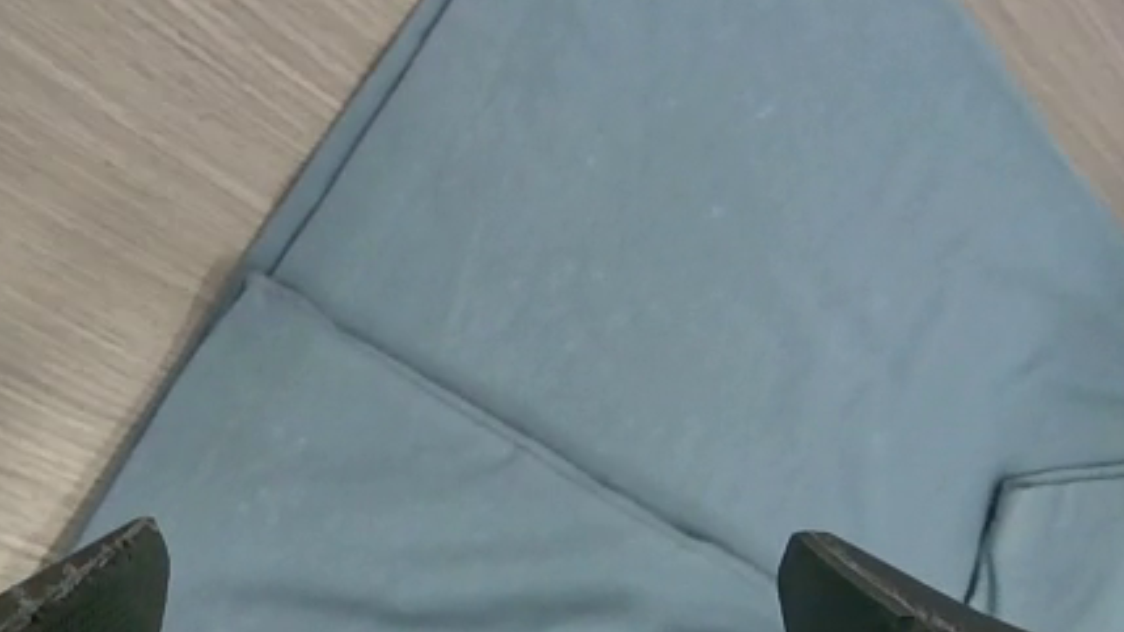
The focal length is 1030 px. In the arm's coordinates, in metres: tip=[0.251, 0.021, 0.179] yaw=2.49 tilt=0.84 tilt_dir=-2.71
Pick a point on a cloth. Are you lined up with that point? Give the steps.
Cloth: pixel (713, 302)
Going straight down, the gripper lands at: (220, 393)
Gap right in the image ≈ 0.176 m
Gap up in the image ≈ 0.022 m
Image right, in the arm's axes = (cos(yaw), sin(yaw)) = (cos(2.49), sin(2.49)) = (-0.795, 0.606)
Image up, in the arm's axes = (-sin(yaw), cos(yaw)) = (-0.606, -0.795)
Move = gap right · image right + gap up · image up = 0.176 · (-0.795, 0.606) + 0.022 · (-0.606, -0.795) = (-0.153, 0.089) m
Target = tip + move = (0.251, 0.021) + (-0.153, 0.089) = (0.098, 0.110) m
Length of the move = √((-0.153)² + 0.089²) = 0.177 m
Lined up (within 0.02 m)? 0.177 ≥ 0.02, so no
